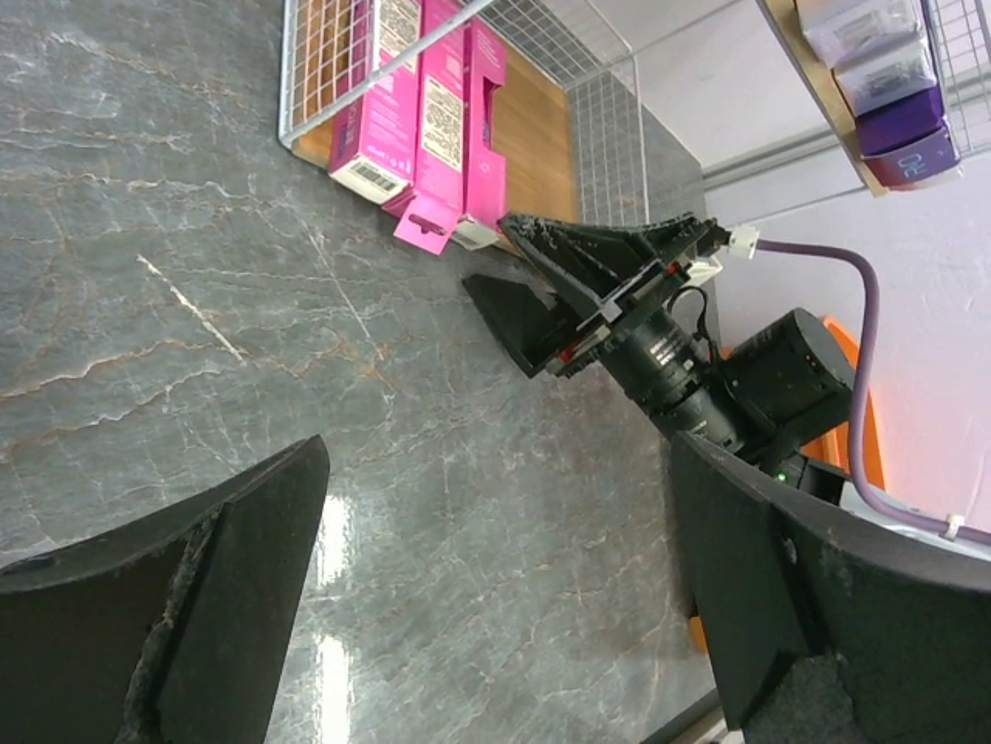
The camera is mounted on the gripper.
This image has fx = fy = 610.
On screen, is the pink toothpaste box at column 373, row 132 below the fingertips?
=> no
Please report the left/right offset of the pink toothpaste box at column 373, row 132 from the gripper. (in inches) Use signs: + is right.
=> -2.7
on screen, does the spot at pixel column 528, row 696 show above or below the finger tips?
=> below
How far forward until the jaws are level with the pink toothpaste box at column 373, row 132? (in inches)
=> 9.1
